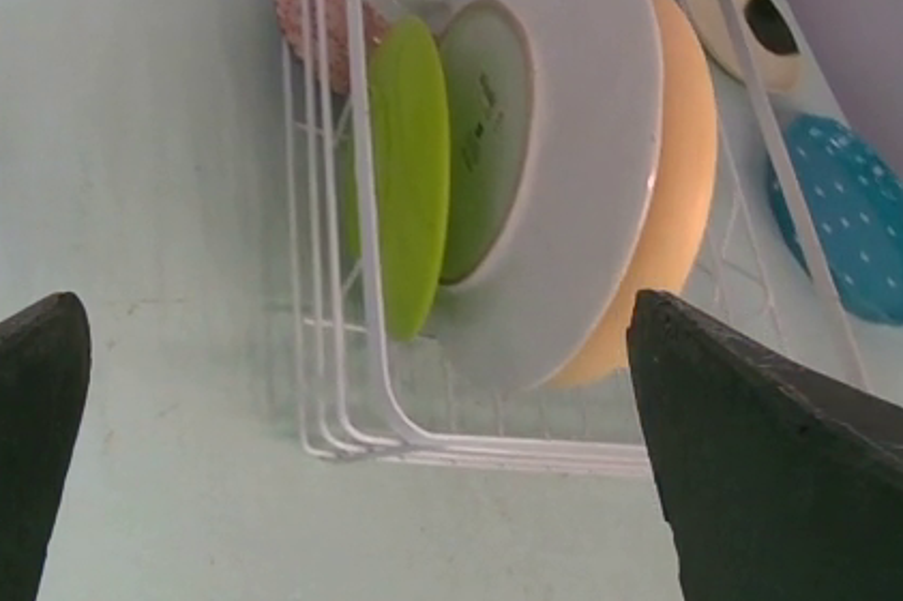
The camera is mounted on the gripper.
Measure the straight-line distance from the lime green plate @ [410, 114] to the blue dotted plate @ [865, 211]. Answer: 23.2 inches
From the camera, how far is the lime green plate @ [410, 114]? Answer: 15.1 inches
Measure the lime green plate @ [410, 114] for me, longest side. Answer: 5.2 inches
